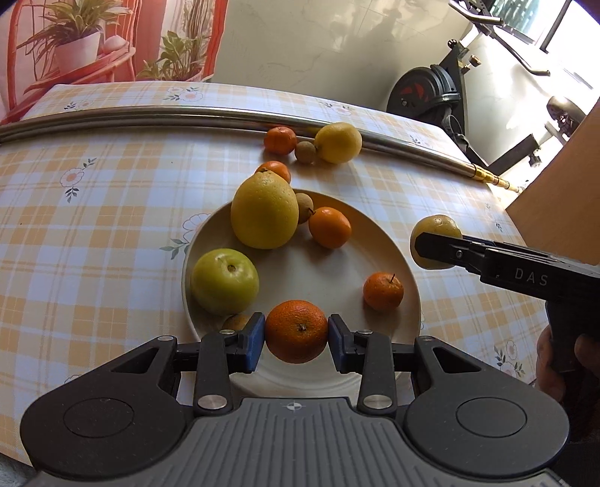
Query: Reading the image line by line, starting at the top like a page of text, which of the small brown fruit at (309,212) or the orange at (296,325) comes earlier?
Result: the small brown fruit
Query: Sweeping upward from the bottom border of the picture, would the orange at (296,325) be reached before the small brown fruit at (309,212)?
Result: yes
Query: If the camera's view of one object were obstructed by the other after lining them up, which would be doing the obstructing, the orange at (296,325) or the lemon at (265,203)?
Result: the orange
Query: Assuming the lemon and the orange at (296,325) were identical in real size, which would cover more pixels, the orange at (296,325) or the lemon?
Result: the orange
